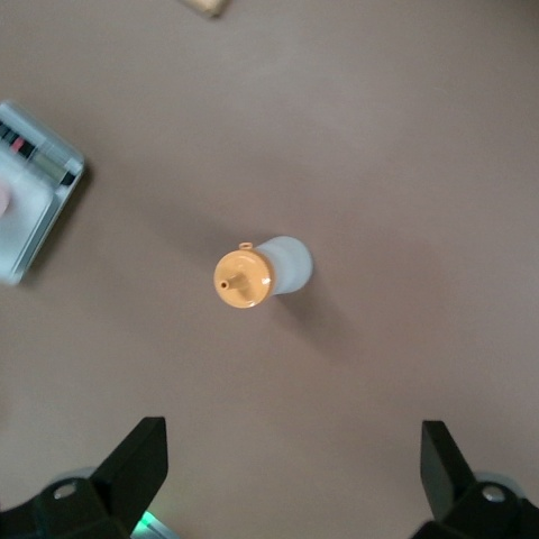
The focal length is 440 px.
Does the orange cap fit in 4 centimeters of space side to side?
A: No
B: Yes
A
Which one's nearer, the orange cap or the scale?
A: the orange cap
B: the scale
A
